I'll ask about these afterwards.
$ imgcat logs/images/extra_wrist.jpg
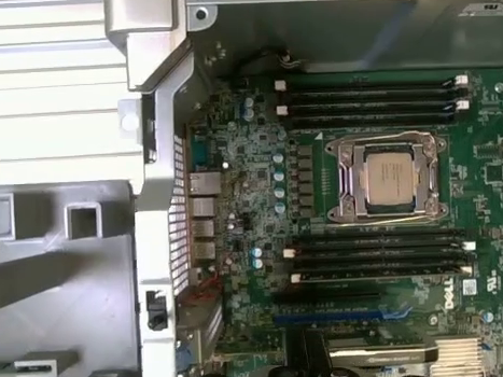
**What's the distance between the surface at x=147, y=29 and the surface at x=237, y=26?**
around 57 millimetres

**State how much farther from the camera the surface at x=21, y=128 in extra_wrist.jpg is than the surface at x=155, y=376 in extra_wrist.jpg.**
around 187 millimetres

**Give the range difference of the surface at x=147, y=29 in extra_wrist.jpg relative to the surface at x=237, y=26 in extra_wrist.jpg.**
around -34 millimetres

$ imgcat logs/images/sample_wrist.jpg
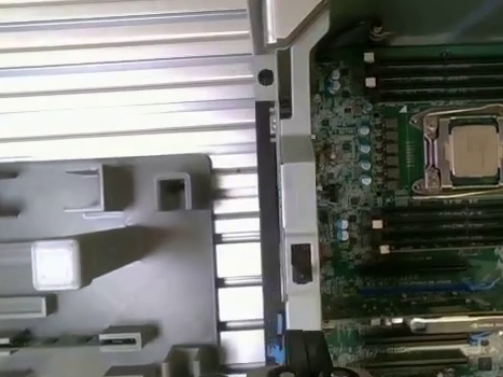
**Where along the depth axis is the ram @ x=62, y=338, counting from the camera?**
around 371 millimetres

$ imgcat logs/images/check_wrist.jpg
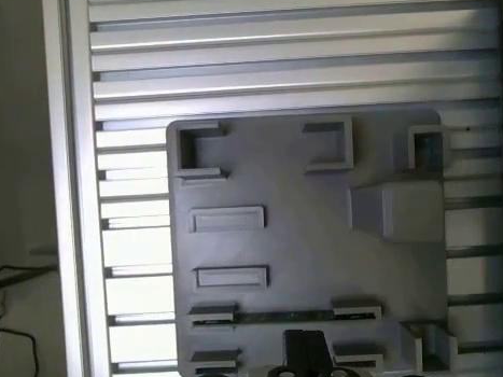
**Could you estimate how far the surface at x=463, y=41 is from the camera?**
around 337 millimetres

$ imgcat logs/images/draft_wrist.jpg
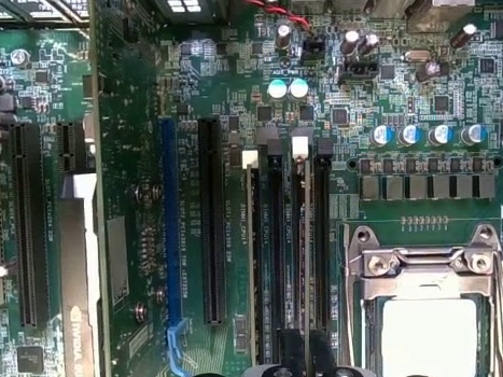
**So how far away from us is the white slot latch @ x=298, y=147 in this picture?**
around 171 millimetres

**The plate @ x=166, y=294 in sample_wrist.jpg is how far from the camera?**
around 372 millimetres

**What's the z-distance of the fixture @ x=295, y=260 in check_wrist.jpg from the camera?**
around 330 millimetres

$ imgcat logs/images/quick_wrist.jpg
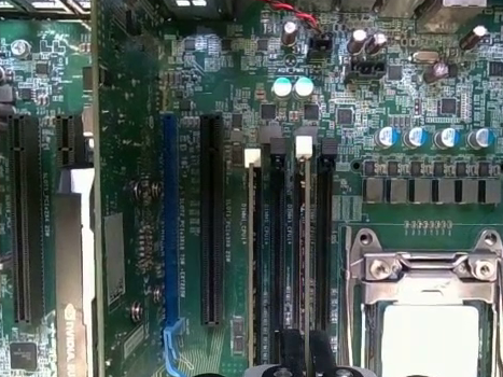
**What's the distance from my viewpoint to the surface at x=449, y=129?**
around 177 millimetres

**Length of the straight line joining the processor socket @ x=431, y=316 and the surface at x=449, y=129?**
around 81 millimetres

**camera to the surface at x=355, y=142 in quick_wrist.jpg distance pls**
around 186 millimetres

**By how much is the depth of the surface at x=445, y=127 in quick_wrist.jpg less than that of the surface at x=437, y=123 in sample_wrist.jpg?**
167 millimetres

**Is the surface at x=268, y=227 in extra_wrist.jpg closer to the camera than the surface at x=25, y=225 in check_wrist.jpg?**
yes

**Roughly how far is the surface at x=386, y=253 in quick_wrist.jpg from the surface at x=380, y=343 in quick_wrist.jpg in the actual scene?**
around 39 millimetres

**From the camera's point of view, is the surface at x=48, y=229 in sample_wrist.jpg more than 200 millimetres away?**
yes

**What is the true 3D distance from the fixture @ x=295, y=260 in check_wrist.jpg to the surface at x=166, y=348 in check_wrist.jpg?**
around 128 millimetres

